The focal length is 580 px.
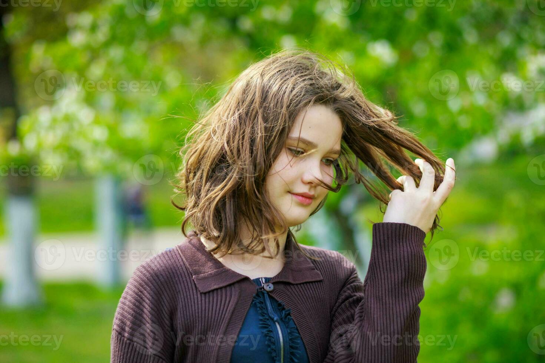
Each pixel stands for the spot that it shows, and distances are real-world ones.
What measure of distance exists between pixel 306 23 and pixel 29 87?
6.36 meters

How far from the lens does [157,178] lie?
12.8ft

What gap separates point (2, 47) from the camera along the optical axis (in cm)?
550

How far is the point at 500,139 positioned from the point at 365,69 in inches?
43.3

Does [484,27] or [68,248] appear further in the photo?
[68,248]

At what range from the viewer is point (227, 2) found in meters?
3.36

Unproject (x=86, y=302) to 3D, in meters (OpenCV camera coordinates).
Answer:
(-2.29, 1.49, 7.12)

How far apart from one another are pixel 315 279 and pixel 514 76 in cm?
237

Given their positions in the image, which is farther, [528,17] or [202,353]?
[528,17]

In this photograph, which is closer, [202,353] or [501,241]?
[202,353]

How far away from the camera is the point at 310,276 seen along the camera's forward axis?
1544 mm

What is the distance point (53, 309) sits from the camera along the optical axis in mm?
6641

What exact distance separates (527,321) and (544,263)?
393mm

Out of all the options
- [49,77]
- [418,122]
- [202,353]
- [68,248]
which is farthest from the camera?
[68,248]

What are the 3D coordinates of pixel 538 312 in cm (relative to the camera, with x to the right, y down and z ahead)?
(173, 85, 376)

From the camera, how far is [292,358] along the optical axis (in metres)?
1.40

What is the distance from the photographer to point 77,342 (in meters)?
5.71

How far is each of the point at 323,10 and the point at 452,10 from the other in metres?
0.70

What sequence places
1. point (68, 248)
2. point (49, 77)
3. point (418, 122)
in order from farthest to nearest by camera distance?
point (68, 248), point (49, 77), point (418, 122)

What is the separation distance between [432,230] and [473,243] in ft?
7.99

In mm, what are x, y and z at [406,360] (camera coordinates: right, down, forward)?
(327, 436, 1410)

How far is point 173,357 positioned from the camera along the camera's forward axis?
140 cm

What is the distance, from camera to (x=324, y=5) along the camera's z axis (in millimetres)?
3295
